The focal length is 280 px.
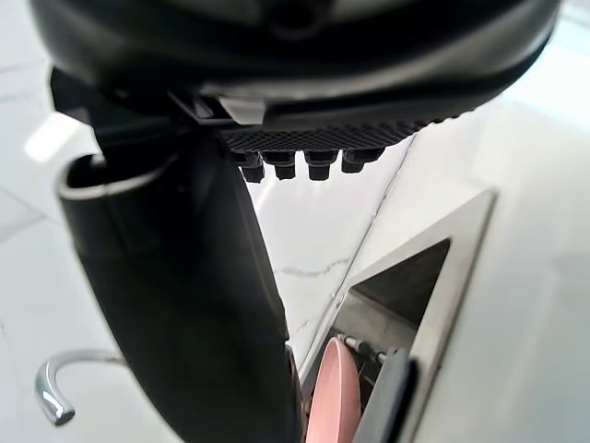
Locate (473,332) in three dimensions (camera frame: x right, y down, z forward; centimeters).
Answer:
(5.9, 3.7, 9.4)

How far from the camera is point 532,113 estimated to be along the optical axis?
0.165 m

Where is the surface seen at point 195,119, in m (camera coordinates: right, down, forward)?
(-0.020, -0.021, 0.056)

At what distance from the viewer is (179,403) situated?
0.060 meters

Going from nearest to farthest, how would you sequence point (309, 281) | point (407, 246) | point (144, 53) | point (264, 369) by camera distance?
point (144, 53), point (264, 369), point (407, 246), point (309, 281)

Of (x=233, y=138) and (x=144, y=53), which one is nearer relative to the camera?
(x=144, y=53)

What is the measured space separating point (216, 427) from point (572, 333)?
100 millimetres

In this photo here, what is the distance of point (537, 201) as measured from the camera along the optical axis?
0.109 metres

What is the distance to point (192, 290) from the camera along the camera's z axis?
55 mm

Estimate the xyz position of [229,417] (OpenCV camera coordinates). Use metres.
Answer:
(-0.016, 0.045, 0.065)

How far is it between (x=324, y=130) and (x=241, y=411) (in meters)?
0.070

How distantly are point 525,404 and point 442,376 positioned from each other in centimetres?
2.3

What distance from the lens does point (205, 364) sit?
0.059 m

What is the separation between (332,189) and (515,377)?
577mm

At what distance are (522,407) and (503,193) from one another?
8.4 cm

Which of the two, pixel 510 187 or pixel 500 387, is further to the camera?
pixel 510 187

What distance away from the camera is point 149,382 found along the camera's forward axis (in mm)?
58

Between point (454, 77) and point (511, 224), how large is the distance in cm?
8.4

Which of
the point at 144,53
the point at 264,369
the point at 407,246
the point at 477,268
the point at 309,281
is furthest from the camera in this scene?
the point at 309,281

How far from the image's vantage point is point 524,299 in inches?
3.56

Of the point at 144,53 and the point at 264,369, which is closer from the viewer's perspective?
the point at 144,53

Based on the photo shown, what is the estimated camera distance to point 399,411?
90mm

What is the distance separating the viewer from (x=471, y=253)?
11.5cm
